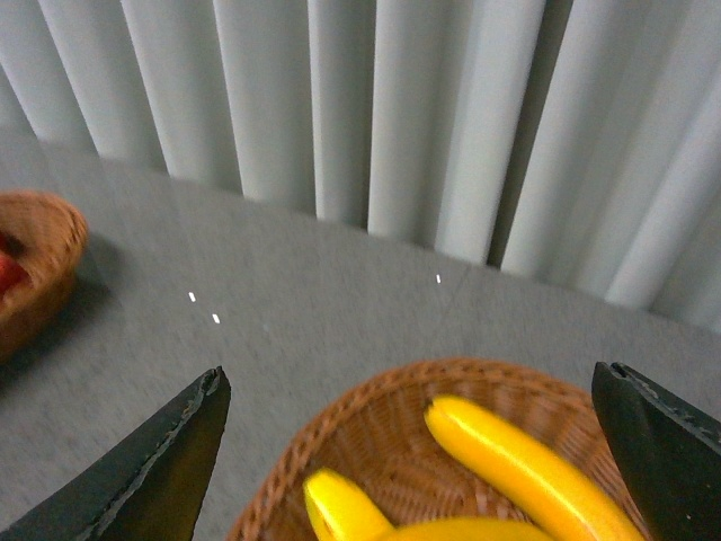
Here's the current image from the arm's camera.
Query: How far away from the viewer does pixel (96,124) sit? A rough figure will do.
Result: It's 64 cm away.
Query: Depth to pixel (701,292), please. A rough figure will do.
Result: Close to 46 cm.
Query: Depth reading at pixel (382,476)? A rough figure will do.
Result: Pixel (382,476) sits about 31 cm away.
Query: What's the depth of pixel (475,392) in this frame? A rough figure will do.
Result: I'd estimate 32 cm.
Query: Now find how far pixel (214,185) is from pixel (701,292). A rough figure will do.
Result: About 63 cm.
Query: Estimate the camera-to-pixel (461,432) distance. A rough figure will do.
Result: 30 cm from the camera.
